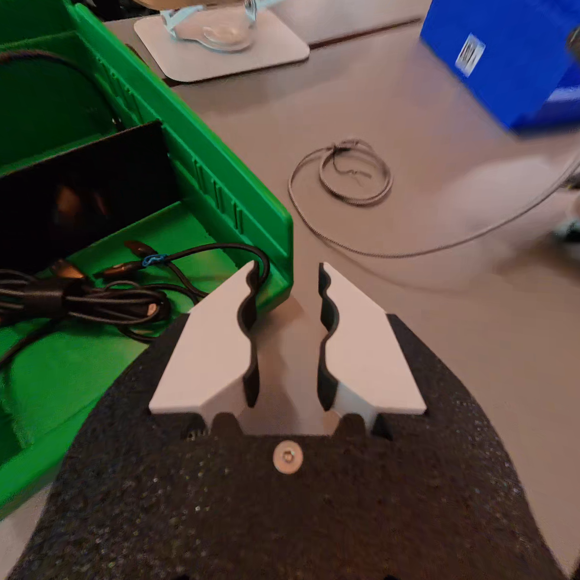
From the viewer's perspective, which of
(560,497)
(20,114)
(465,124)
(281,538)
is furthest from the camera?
(465,124)

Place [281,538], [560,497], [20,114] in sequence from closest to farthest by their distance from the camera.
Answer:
[281,538] < [560,497] < [20,114]

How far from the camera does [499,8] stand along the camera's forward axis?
1.053ft

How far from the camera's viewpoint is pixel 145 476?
4.7 cm

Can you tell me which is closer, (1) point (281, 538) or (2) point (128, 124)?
(1) point (281, 538)

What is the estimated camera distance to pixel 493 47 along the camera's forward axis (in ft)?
1.115

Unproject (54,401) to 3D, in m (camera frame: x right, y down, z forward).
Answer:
(-0.161, 0.077, 0.167)

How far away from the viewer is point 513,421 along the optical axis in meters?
0.193

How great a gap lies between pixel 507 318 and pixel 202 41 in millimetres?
518

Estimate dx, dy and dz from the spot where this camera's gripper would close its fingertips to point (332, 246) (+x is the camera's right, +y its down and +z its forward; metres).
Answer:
(0.042, -0.029, 0.091)

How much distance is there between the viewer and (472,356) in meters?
0.211

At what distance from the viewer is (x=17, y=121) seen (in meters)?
0.220

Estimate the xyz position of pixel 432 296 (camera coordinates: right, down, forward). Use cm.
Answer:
(13.6, 0.6, 23.2)

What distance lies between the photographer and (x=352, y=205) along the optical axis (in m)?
0.268

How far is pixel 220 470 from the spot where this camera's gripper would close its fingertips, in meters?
0.117

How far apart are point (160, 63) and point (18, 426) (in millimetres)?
425

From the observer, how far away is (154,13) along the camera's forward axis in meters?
1.661

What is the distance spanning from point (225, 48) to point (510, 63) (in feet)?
1.283

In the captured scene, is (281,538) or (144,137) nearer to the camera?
(281,538)

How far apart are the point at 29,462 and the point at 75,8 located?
30.4 centimetres

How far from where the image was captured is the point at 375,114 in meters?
0.339

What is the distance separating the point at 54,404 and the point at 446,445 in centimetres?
23.0

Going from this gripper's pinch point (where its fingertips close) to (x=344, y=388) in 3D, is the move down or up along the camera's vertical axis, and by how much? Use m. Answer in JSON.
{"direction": "down", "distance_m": 0.042}

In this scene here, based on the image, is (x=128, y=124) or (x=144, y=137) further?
(x=128, y=124)

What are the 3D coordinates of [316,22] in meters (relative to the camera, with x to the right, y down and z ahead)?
(0.046, -0.469, 0.426)

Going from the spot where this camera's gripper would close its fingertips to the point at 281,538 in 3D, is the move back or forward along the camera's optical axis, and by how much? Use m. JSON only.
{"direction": "back", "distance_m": 0.113}

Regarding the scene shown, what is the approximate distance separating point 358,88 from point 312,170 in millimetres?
190
